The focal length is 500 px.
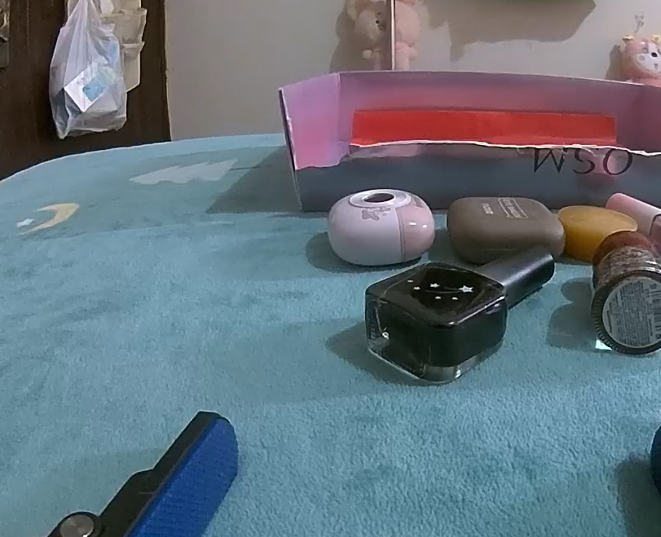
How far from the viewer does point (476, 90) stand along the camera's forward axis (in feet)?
1.437

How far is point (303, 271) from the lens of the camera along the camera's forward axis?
0.210m

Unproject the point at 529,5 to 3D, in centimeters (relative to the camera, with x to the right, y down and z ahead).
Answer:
(52.2, -75.2, 119.6)

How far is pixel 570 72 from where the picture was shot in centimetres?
125.2

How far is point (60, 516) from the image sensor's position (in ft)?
0.317

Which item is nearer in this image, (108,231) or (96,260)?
(96,260)

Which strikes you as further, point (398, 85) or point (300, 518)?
point (398, 85)

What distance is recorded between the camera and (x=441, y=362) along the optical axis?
0.433 ft

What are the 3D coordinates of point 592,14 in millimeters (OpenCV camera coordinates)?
(711, -748, 1169)

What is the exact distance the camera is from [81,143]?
1029 millimetres

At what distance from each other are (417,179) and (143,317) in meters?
0.153

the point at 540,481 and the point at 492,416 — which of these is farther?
the point at 492,416

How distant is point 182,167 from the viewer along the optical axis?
431mm

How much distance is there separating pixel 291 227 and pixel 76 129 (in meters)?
0.896

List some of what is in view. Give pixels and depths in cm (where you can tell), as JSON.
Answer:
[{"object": "torn pink box", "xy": [528, 142]}, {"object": "blanket", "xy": [365, 533], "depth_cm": 9.1}, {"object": "black nail-polish bottle", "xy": [438, 321], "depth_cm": 12.9}]

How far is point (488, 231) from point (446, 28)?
1274mm

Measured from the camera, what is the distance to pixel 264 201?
1.007 ft

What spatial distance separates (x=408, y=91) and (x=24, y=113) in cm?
79.1
